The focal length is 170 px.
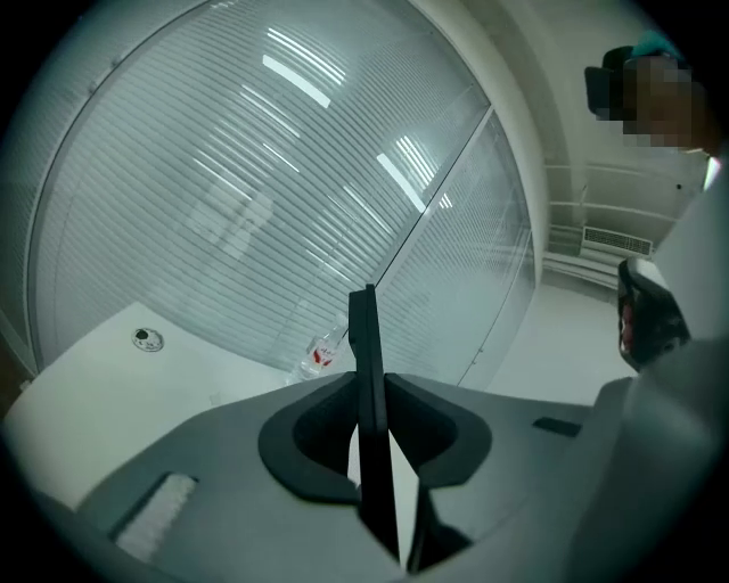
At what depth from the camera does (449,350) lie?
84.5 cm

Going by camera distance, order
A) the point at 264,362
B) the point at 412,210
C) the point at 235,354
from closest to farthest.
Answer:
1. the point at 235,354
2. the point at 264,362
3. the point at 412,210

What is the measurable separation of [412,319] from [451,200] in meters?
0.480

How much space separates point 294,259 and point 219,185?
23.8 centimetres

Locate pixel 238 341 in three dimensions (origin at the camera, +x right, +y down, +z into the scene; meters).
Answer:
(-0.322, 0.128, 0.368)

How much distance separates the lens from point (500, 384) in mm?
1583

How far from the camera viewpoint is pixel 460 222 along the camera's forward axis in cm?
63.3

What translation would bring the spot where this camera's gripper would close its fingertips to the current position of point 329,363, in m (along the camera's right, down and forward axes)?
(-0.089, 0.110, 0.251)

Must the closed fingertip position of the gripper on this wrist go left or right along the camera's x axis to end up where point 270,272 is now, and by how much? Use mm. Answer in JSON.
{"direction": "left", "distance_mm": 232}

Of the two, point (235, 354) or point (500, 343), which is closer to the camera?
point (235, 354)

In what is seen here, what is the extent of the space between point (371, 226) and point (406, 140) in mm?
310

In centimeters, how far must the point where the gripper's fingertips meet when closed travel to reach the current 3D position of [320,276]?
36.0

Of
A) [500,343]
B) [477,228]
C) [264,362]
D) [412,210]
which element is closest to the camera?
[264,362]

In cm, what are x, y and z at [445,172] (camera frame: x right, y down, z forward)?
(29.9, -44.3, 53.7)

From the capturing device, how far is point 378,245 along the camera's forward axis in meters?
0.493

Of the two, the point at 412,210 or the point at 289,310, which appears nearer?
the point at 289,310

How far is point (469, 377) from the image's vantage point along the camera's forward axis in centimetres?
114.1

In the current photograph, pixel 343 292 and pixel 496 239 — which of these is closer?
pixel 343 292

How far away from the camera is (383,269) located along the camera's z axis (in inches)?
19.86

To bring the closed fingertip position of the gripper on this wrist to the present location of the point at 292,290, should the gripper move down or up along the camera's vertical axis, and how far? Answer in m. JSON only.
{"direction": "up", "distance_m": 0.052}

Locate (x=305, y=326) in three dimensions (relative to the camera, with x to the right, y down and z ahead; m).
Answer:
(-0.165, 0.098, 0.450)

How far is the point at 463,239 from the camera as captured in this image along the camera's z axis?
66.6cm

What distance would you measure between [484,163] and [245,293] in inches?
43.55

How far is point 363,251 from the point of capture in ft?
1.559

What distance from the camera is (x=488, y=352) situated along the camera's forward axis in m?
1.217

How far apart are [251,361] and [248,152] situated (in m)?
0.483

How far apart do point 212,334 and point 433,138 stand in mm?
904
